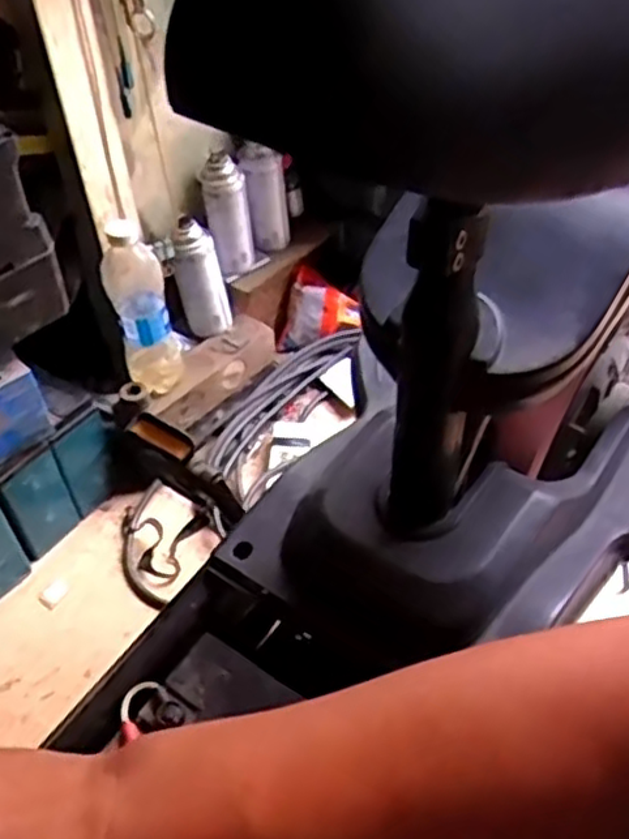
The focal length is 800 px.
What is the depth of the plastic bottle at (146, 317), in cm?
95.8
